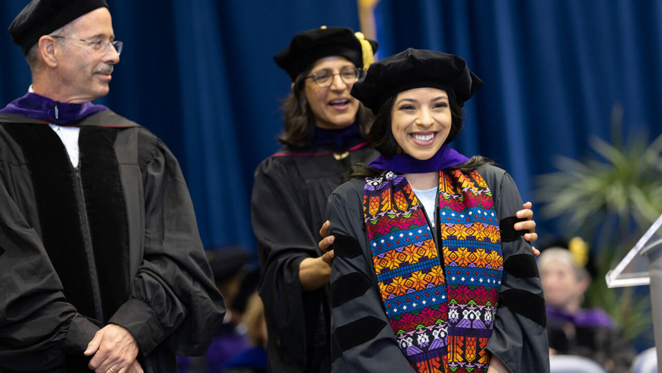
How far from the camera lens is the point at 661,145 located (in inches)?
562

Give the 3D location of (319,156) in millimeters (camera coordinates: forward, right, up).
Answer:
(6434, -48, 129)

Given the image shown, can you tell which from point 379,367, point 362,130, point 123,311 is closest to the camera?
point 379,367

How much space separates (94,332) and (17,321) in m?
0.28

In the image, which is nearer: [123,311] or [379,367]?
[379,367]

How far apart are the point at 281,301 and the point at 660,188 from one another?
27.3 feet

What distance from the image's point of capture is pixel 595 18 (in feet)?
48.8

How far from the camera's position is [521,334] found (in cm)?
451

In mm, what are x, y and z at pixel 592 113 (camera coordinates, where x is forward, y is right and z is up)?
(14914, 2624, 729)

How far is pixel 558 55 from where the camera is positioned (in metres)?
14.8

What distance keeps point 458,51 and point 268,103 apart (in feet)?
6.55

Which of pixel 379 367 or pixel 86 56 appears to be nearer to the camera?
pixel 379 367

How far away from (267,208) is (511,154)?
7.94 meters

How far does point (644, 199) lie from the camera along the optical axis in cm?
1362

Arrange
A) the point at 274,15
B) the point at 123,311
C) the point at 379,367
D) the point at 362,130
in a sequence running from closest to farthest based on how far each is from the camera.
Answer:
the point at 379,367 < the point at 123,311 < the point at 362,130 < the point at 274,15

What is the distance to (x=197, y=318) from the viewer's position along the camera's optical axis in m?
5.41

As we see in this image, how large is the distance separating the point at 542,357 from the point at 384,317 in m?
0.50

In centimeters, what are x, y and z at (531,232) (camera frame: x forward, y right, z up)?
(489, 66, -15)

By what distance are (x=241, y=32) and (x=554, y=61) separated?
11.4ft

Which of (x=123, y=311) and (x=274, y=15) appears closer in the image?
(x=123, y=311)

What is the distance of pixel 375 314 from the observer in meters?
4.55

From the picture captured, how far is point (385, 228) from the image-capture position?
4730 millimetres

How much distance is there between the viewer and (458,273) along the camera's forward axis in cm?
463
